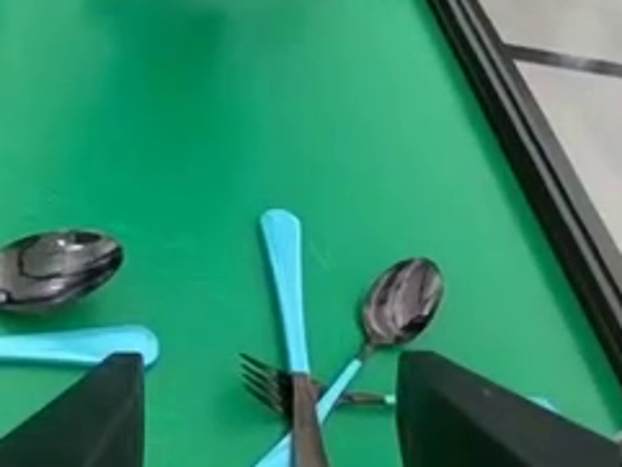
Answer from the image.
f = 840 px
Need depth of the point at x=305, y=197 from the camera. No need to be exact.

Around 470 millimetres.

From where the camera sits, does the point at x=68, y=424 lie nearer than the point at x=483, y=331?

Yep.

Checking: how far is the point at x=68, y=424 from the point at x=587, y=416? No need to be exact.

Around 415 millimetres.

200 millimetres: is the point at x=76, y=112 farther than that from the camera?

Yep.

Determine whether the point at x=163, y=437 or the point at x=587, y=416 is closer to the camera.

The point at x=163, y=437.

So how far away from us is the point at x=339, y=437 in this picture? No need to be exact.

Around 380 millimetres.

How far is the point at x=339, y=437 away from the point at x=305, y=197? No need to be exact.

Around 144 millimetres.

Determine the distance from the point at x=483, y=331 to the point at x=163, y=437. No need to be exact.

Around 194 millimetres.

